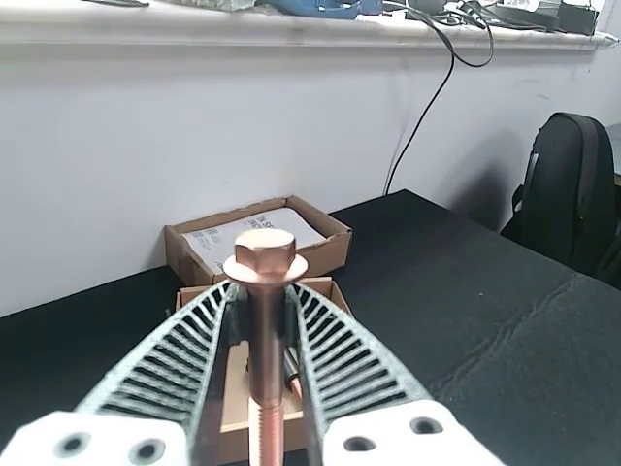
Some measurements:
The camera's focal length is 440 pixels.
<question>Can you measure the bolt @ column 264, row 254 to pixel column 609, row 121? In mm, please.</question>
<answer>About 1712 millimeters</answer>
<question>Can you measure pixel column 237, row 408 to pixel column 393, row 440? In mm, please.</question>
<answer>About 298 millimeters</answer>
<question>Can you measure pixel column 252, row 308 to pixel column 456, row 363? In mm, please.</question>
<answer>About 379 millimeters</answer>
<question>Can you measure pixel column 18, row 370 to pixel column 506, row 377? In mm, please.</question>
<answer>About 434 millimeters</answer>
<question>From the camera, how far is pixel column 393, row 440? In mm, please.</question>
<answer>About 73 millimeters</answer>
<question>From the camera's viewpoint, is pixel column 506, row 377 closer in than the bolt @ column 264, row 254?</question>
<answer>No</answer>
